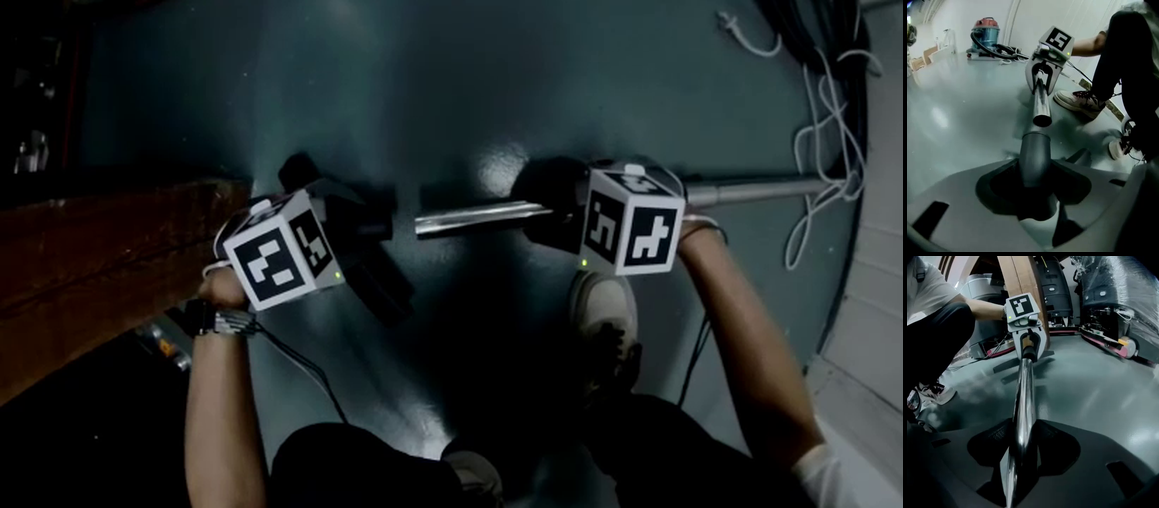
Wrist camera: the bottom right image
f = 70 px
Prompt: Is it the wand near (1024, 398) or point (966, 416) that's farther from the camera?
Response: point (966, 416)

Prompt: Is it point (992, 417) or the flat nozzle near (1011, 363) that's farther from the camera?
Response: the flat nozzle near (1011, 363)

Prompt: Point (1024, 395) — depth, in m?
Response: 0.111 m

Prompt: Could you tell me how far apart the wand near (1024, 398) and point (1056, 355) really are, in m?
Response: 0.354 m

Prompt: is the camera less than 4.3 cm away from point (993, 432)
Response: no

